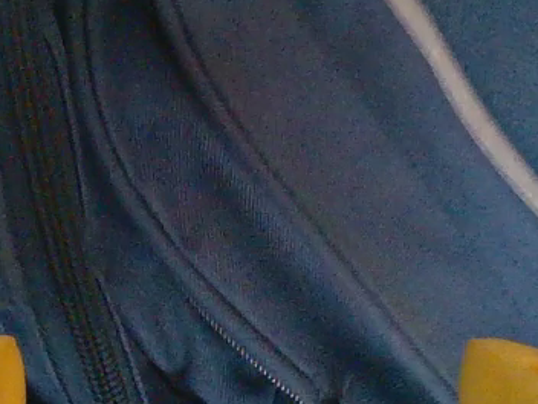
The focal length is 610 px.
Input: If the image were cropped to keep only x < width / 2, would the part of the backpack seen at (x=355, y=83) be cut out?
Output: yes
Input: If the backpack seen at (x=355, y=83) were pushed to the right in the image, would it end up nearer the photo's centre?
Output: no
